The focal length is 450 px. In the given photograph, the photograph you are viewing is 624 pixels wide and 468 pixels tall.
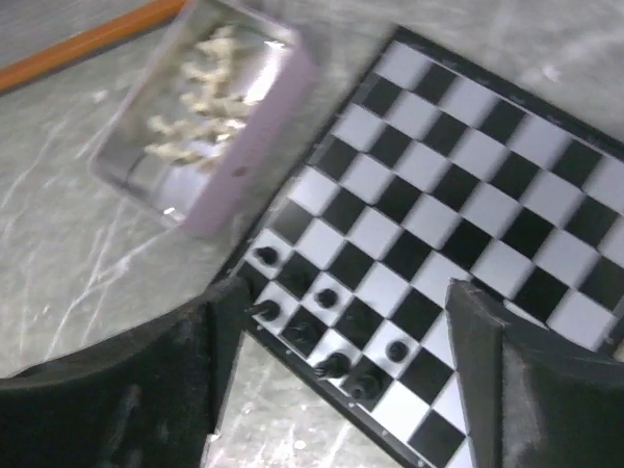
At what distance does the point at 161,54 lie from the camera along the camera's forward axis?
417 mm

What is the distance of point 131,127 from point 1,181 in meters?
0.191

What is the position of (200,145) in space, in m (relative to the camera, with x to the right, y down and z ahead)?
(-0.104, -0.084, 0.441)

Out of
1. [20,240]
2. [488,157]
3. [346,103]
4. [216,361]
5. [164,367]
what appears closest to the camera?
[164,367]

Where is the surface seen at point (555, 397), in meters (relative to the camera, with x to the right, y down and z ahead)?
(0.045, 0.030, 0.078)

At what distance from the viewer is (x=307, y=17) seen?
427 mm

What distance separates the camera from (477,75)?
13.62 inches

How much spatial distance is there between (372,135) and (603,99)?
18.2 centimetres

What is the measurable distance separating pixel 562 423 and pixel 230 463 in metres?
0.358

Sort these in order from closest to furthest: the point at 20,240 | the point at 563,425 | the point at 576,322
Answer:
the point at 563,425, the point at 576,322, the point at 20,240

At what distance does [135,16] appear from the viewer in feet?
1.532

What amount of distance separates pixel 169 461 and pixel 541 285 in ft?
0.907

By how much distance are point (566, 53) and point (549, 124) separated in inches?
2.79

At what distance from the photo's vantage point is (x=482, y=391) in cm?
12.6

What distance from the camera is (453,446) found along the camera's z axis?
0.307m

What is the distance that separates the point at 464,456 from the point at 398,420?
0.051 m

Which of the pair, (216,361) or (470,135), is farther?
(470,135)

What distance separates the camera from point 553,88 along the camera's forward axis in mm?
339

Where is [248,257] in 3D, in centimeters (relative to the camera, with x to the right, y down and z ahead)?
(-5.2, 2.0, 38.6)

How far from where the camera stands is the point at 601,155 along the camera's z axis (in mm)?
304

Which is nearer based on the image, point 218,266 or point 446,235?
point 446,235

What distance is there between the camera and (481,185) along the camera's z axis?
33.0cm

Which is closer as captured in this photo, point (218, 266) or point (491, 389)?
point (491, 389)
